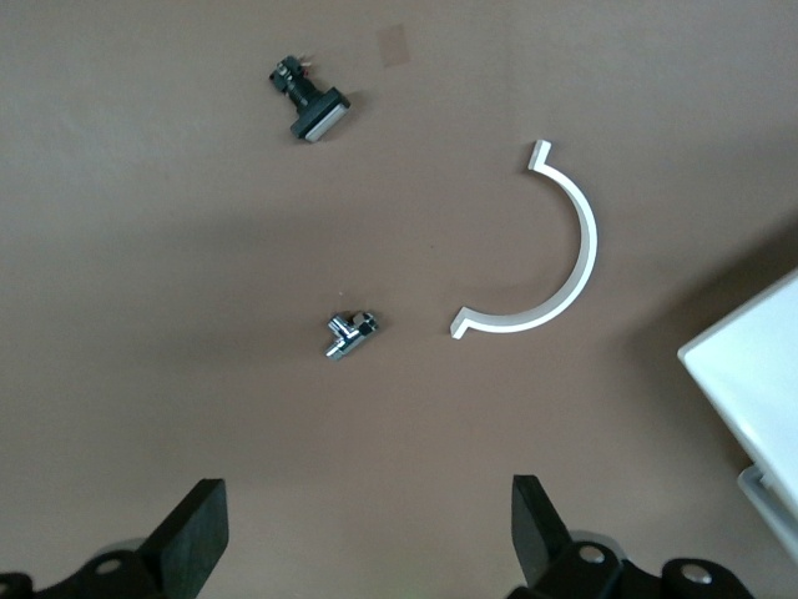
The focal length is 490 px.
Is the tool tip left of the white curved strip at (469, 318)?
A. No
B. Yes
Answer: B
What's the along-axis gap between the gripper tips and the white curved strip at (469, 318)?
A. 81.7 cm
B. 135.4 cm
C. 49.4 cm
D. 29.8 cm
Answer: D
